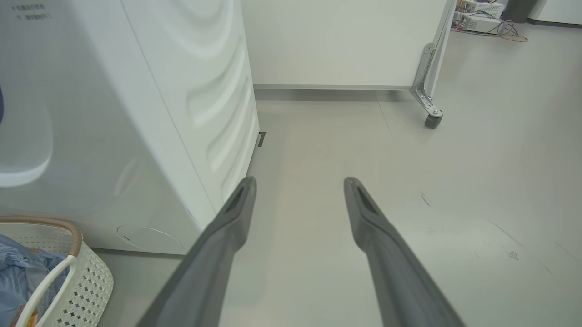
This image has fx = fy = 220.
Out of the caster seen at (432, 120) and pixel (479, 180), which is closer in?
pixel (479, 180)
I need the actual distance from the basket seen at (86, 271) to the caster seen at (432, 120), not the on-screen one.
95.3 centimetres
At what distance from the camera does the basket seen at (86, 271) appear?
33.2 centimetres
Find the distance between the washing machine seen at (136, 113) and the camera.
21.2 centimetres
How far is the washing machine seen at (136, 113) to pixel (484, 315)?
59.7 centimetres
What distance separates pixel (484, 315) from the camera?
36.1 centimetres
